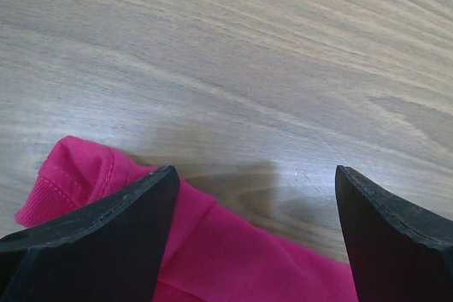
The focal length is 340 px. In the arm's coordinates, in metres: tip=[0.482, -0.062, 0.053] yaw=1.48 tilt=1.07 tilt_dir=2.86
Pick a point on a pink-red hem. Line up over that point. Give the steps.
Pink-red hem: pixel (44, 198)
Where the gripper would land: (238, 175)
Gap right in the image: about -0.085 m
Gap up in the image: about -0.010 m
Image right, in the arm's axes = (cos(yaw), sin(yaw)) = (cos(1.48), sin(1.48)) = (0.091, 0.996)
Image up, in the arm's axes = (-sin(yaw), cos(yaw)) = (-0.996, 0.091)
Move = gap right * image right + gap up * image up = -0.085 * (0.091, 0.996) + (-0.010) * (-0.996, 0.091) = (0.002, -0.086) m
Target = tip + move = (0.482, -0.062) + (0.002, -0.086) = (0.484, -0.148) m
Distance to move = sqrt(0.002^2 + (-0.086)^2) = 0.086 m
Lined up to begin with (within 0.02 m)? 0.086 >= 0.02, so no
